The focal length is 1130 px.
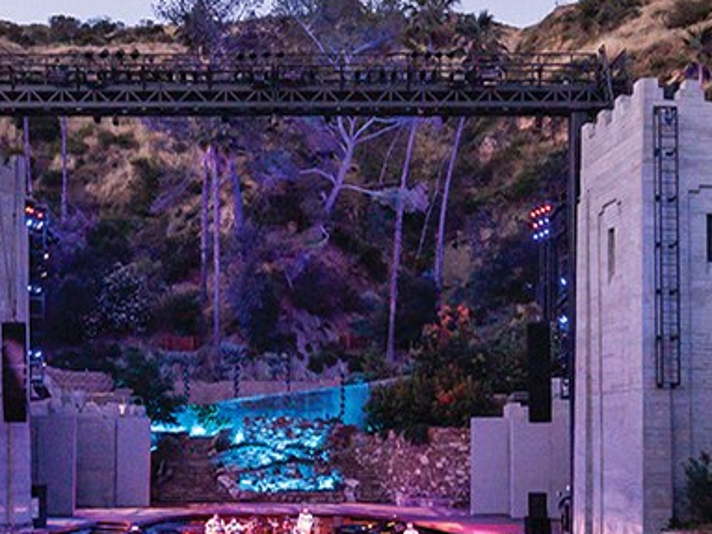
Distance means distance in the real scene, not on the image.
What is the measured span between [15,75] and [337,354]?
30.4m

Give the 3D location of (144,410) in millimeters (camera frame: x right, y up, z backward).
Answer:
(-7006, -4734, -36585)

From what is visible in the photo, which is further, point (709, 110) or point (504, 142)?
point (504, 142)

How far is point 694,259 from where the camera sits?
2323 centimetres

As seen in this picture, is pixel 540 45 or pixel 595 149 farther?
pixel 540 45

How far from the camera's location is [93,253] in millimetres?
55746

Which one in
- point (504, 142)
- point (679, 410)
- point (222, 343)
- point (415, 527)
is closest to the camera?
point (679, 410)

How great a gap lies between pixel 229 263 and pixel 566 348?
2900cm

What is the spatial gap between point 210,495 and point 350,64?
1861 cm

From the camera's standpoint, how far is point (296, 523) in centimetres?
2670

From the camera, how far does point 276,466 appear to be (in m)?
40.7

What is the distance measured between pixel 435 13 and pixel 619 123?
41049 mm

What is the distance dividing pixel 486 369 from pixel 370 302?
17140 millimetres

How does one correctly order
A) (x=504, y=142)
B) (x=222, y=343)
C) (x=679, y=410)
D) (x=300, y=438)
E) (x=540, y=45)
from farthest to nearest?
(x=540, y=45), (x=504, y=142), (x=222, y=343), (x=300, y=438), (x=679, y=410)

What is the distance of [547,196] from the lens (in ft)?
188

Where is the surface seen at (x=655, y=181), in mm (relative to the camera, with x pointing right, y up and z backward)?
(5797, 1654, -23310)

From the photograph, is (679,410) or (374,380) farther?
(374,380)

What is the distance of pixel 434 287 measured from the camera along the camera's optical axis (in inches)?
2197

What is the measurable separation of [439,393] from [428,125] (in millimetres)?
29493

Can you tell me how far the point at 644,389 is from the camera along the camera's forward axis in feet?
74.2

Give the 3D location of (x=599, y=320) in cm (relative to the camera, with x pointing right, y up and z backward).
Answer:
(516, -119, -2521)

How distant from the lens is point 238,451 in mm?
40783

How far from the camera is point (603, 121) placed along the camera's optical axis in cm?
2579
